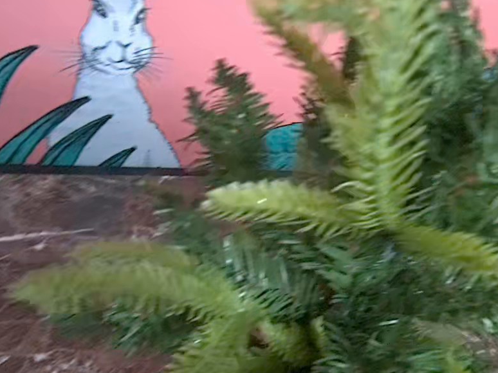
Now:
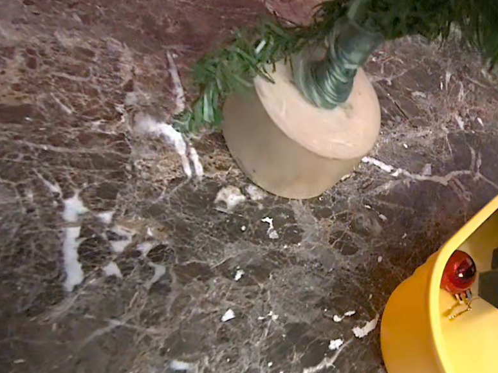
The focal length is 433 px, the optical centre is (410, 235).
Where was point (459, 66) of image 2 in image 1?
hidden
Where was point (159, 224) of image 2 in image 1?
out of view
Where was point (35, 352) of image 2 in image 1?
out of view
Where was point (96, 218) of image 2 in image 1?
out of view
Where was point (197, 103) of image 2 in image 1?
out of view
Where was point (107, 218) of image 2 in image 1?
out of view
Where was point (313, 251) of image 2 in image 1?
out of view
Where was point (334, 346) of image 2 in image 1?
out of view
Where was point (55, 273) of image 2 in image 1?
out of view
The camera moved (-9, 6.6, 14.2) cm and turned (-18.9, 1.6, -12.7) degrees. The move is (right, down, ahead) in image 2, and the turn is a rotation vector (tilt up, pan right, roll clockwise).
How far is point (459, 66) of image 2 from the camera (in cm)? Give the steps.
In image 1: hidden, so can't triangulate
Depth by eye ≈ 41.2 cm
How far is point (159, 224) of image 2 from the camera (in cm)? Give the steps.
In image 1: out of view, so can't triangulate
Depth by eye ≈ 20.4 cm
